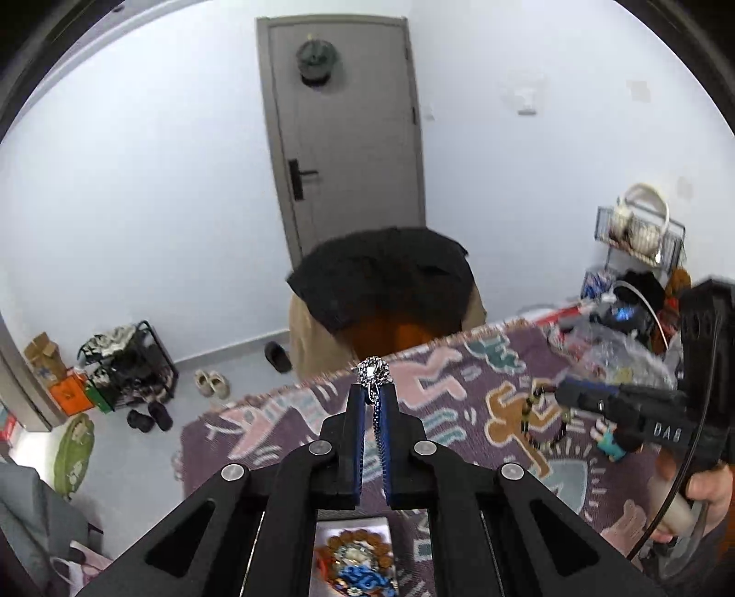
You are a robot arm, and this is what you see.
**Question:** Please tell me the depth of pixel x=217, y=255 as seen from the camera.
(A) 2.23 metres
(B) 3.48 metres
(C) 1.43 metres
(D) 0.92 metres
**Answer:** C

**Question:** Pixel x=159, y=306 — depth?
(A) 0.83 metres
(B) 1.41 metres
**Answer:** B

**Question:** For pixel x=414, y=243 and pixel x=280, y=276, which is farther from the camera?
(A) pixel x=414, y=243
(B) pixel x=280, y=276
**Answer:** B

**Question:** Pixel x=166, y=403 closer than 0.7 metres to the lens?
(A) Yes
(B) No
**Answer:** B

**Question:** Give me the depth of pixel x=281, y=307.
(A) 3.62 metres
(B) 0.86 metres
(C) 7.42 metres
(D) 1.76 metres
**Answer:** D

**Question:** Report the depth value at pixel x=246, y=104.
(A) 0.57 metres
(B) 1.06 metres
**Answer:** B

